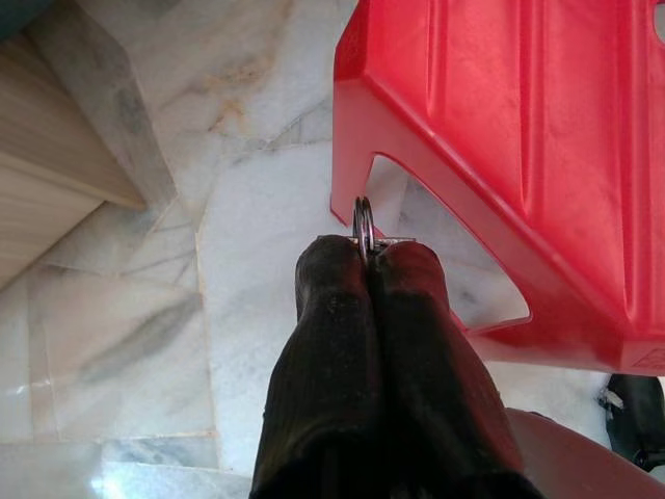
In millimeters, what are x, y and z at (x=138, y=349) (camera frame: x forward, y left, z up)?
(668, 312, -162)

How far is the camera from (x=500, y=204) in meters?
0.20

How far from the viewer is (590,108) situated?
0.20 meters

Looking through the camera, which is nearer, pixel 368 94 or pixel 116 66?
pixel 368 94

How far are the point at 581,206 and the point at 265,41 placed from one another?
0.65 metres

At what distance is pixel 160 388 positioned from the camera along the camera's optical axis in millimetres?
655

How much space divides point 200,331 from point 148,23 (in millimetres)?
580

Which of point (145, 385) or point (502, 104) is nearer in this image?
point (502, 104)

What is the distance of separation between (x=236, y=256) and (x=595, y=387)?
0.55 metres

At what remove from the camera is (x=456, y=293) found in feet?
2.01

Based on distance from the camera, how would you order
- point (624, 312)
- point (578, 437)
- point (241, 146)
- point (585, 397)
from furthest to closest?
point (241, 146)
point (585, 397)
point (624, 312)
point (578, 437)

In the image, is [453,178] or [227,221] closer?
[453,178]

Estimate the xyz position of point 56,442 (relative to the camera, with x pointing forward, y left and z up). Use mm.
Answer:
(673, 447, -312)

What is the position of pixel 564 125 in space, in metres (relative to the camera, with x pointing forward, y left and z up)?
(0.202, -0.111, 0.059)

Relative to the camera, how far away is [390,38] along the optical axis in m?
0.21

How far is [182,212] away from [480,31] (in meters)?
0.57

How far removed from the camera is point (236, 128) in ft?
2.26

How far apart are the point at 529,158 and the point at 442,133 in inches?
1.68

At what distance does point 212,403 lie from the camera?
0.64m

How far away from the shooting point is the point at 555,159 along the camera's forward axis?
0.653 feet

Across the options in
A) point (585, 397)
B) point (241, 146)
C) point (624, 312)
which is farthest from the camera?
point (241, 146)

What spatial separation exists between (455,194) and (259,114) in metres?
0.54

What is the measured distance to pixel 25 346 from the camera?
2.309 ft
